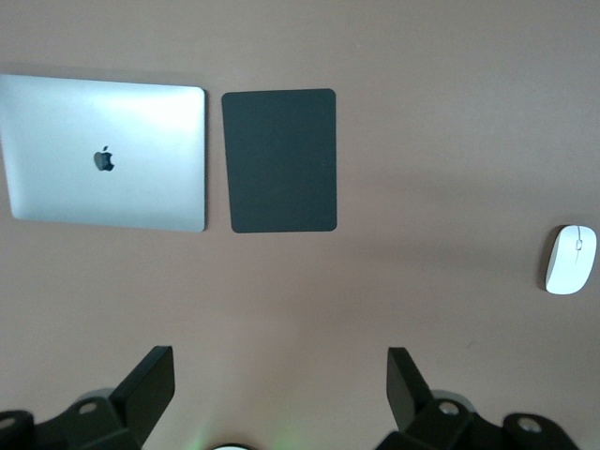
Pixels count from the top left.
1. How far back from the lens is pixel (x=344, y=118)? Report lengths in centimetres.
Depth: 52.2 cm.
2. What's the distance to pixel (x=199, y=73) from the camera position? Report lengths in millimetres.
510 mm or so.
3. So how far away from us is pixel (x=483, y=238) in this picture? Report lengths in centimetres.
Close to 56.6 cm.
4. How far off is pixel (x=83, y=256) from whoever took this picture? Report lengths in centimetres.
It's 58.6 cm away.
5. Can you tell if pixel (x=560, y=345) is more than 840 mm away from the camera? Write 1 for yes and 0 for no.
0
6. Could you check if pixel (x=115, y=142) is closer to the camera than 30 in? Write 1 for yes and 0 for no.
1
